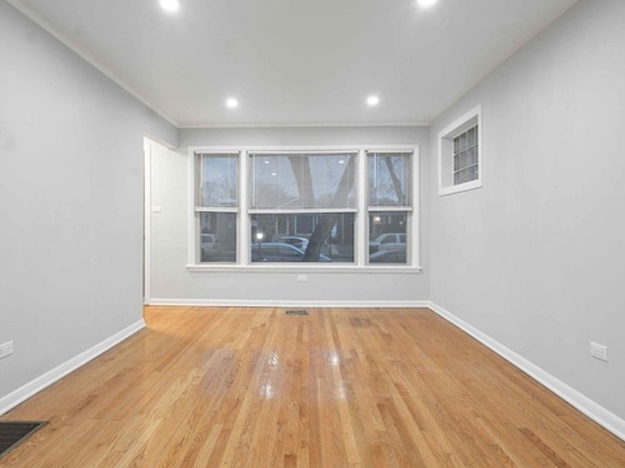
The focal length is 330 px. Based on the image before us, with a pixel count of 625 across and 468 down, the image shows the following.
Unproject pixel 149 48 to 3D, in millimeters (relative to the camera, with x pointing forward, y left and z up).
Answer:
(2787, 1429, 1615)

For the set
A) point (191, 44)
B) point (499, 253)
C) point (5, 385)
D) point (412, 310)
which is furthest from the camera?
point (412, 310)

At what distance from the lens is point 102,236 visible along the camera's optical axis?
316 centimetres

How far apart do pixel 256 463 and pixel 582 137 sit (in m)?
2.91

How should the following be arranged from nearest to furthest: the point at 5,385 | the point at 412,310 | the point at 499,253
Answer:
the point at 5,385, the point at 499,253, the point at 412,310

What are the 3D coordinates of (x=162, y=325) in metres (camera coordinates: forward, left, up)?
(4.06, 1.90, -1.15)

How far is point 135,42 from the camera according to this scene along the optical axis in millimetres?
2682

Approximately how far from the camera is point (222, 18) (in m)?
2.42

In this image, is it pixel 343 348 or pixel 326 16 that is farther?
pixel 343 348

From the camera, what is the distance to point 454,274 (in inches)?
172

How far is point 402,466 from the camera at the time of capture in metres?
1.76

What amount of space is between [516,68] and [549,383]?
2.65 meters

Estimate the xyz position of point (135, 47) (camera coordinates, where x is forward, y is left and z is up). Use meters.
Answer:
(2.76, 1.55, 1.62)

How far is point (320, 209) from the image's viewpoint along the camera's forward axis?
17.0 feet

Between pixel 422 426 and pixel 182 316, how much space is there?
344cm

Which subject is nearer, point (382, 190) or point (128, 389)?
point (128, 389)

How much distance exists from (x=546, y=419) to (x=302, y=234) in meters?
3.66

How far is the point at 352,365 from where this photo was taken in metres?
3.00

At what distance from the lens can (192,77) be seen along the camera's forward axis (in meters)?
3.35

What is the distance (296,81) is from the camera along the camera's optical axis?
3522 millimetres

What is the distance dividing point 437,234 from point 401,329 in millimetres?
1573

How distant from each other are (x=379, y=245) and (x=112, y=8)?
4317mm
